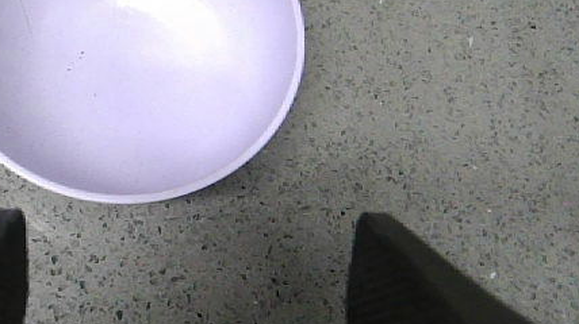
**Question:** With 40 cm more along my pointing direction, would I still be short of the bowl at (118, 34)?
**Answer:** Nope.

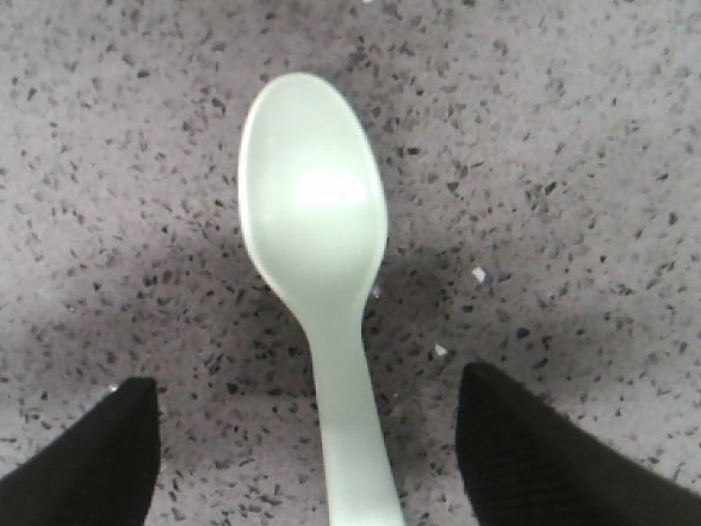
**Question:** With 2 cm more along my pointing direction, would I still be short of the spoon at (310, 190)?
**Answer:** Yep.

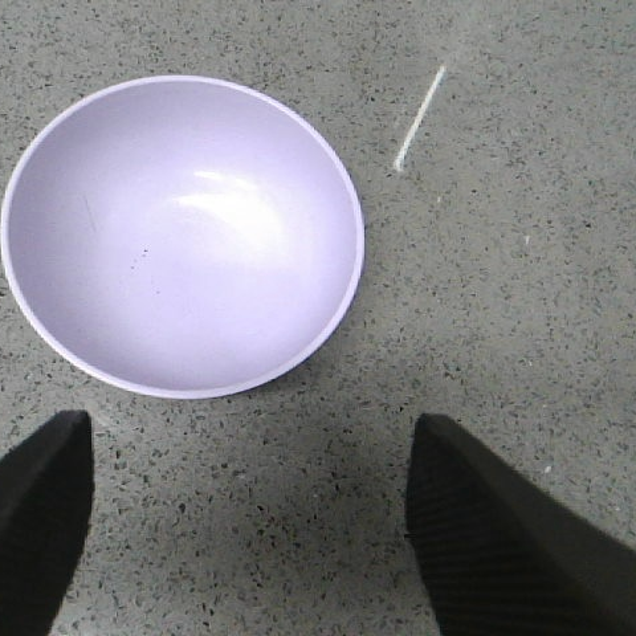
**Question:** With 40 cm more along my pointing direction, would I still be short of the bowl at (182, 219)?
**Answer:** Nope.

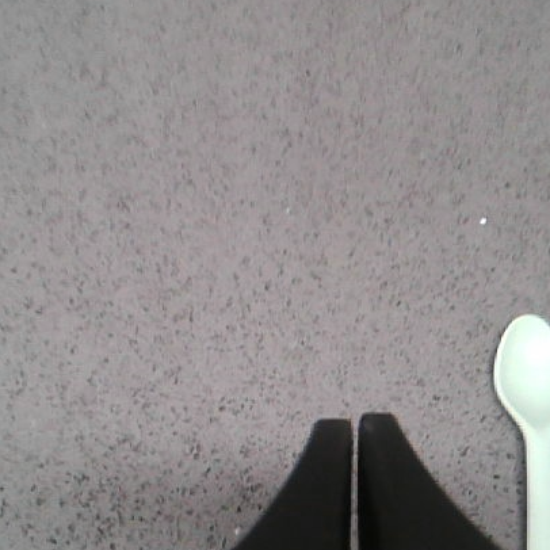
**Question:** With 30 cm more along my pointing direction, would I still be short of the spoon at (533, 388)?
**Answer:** Nope.

